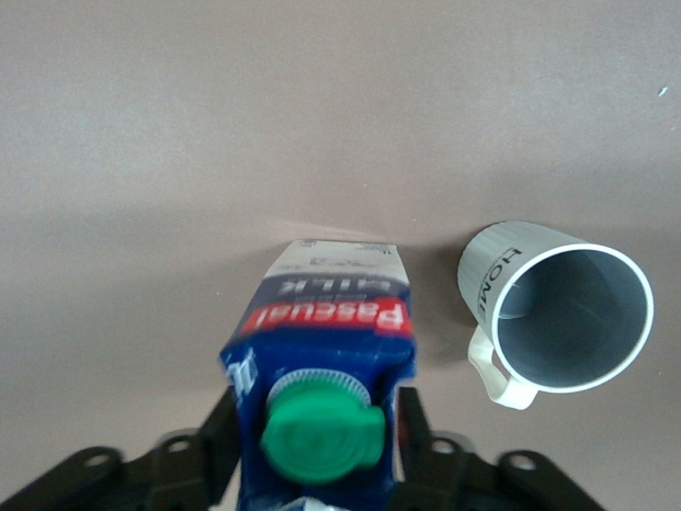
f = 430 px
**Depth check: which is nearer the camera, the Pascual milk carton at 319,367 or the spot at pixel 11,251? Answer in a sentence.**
The Pascual milk carton at 319,367 is nearer.

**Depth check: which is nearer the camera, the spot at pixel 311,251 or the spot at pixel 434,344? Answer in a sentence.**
The spot at pixel 311,251 is nearer.

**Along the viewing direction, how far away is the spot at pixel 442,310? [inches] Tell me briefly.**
Close to 12.4 inches.

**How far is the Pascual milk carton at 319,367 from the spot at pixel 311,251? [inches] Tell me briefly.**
About 5.6 inches apart.

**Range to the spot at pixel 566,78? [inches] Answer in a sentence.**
That's 10.8 inches.

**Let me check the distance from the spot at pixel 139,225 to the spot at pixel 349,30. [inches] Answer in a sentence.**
My estimate is 7.8 inches.

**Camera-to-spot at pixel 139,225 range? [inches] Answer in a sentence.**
The depth is 12.2 inches.

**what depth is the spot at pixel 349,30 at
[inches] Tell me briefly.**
10.8 inches or so.

